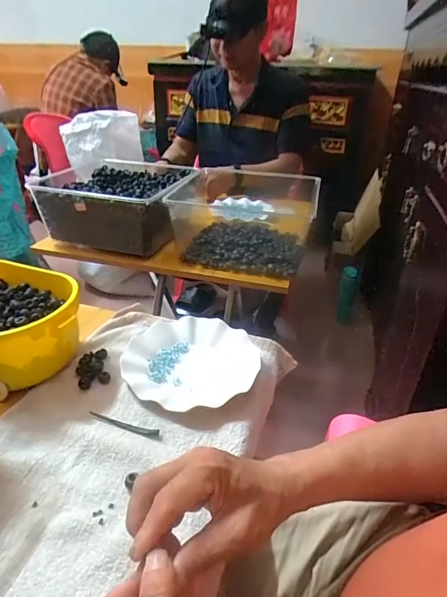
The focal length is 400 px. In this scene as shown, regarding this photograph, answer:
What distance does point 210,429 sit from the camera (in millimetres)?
463

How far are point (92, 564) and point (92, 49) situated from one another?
7.243ft

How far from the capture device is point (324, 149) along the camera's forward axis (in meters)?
1.863

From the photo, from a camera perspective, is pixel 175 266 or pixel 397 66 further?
pixel 397 66

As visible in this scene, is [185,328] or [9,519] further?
[185,328]

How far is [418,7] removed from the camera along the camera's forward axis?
132.3 cm

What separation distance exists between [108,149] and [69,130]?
15.9 centimetres

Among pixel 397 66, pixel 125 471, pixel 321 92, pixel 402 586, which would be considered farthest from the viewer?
pixel 397 66

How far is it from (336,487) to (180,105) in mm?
1826

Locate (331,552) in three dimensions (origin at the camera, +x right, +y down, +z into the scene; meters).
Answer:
(0.109, 0.258, 0.402)

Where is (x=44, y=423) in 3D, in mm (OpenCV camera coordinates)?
(-214, 149, 472)

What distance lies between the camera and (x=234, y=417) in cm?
47.0

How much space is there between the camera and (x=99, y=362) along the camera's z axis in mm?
548

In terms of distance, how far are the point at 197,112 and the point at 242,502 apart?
138.6cm

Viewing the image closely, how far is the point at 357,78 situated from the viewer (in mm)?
1539

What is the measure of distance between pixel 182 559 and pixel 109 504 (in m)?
0.137

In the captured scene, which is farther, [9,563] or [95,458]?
[95,458]

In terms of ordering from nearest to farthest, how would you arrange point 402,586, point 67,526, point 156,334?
point 402,586, point 67,526, point 156,334

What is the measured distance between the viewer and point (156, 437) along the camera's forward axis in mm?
450

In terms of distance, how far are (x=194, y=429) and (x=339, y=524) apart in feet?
0.598

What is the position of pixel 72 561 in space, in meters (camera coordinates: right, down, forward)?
(-0.130, 0.225, 0.339)

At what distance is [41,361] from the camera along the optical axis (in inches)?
19.43

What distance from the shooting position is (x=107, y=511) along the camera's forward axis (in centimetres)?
37.6
